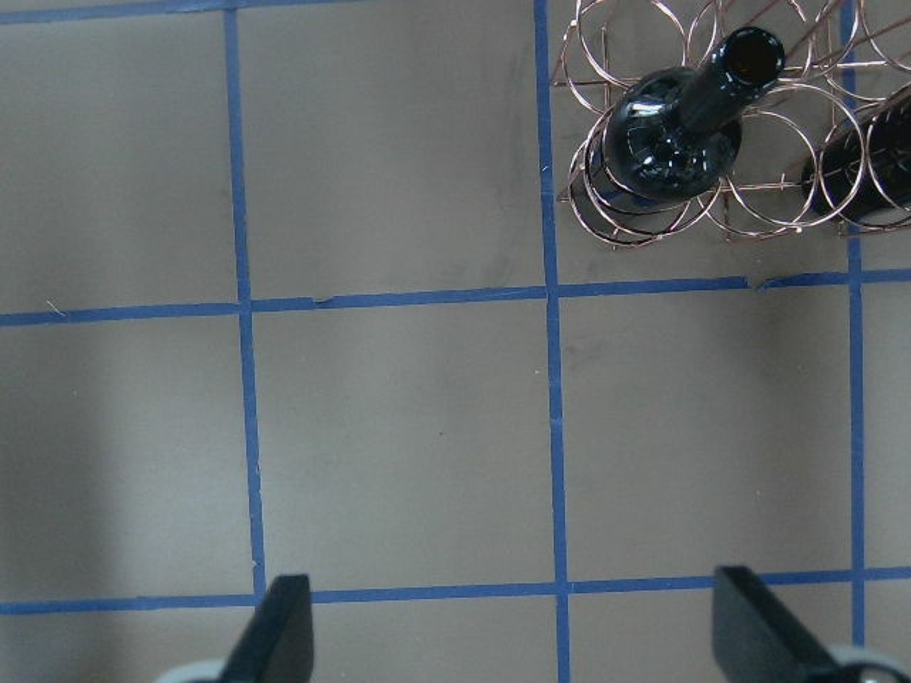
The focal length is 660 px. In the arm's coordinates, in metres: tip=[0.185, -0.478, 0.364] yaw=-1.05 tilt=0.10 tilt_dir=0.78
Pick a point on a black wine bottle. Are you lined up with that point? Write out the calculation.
Black wine bottle: at (669, 141)
Spot straight below the gripper: (488, 416)
Gap right in the picture ≈ 0.093 m
Gap up in the picture ≈ 0.161 m
Picture right, in the arm's axes = (cos(yaw), sin(yaw)) = (cos(-1.05), sin(-1.05)) = (0.498, -0.867)
Picture up, in the arm's axes = (-sin(yaw), cos(yaw)) = (0.867, 0.498)
Move = gap right × picture right + gap up × picture up = 0.093 × (0.498, -0.867) + 0.161 × (0.867, 0.498) = (0.186, 0.000) m
Target = tip + move = (0.185, -0.478) + (0.186, 0.000) = (0.371, -0.478) m
Distance to move = √(0.186² + 0.000²) = 0.186 m
Lined up (within 0.02 m)? 0.186 ≥ 0.02, so no
